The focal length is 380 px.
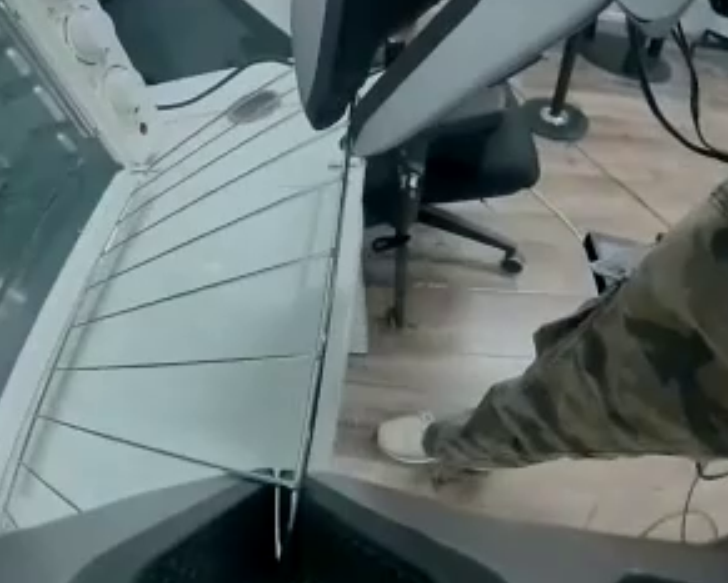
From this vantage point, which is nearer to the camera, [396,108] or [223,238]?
[396,108]

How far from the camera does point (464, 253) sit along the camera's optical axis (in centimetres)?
119.1

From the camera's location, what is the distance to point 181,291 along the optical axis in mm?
260

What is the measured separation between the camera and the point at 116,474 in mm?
192

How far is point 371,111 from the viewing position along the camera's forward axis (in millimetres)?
124

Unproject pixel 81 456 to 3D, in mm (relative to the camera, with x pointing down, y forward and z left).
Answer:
(114, 194, 183)

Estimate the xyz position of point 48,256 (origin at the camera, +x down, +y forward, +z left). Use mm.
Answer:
(-34, 278, 296)

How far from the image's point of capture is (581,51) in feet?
5.861

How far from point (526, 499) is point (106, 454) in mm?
952

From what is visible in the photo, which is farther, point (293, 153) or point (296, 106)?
point (296, 106)

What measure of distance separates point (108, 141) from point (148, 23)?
1.860 feet

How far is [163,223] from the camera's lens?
0.296 metres

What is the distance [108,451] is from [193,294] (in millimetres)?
127

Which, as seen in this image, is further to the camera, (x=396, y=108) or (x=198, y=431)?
(x=198, y=431)

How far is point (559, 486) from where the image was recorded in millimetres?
862

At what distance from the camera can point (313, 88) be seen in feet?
0.424

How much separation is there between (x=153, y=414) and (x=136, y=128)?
0.908 feet

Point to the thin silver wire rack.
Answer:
(203,283)
